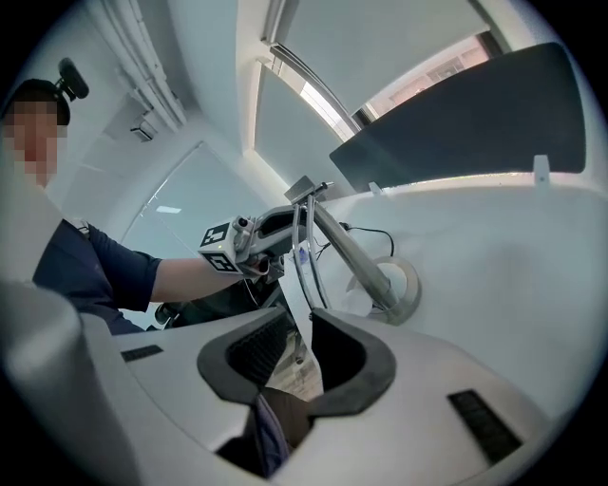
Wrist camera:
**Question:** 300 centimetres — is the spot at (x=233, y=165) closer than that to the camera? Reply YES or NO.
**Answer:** YES

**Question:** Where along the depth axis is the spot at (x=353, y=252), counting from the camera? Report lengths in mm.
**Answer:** 209

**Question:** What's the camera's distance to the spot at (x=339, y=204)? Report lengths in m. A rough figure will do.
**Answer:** 0.86

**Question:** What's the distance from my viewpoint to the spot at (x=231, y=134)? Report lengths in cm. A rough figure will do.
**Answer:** 144

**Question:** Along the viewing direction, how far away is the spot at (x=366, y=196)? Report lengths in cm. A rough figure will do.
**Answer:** 66

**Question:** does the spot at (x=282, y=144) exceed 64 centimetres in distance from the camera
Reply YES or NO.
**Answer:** YES

